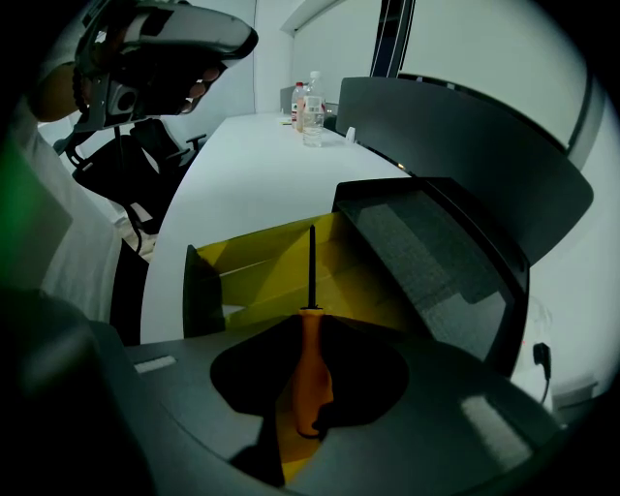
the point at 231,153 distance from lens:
365mm
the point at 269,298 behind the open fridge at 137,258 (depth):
no open fridge in this image
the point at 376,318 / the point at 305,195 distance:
205mm
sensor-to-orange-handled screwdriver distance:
86mm
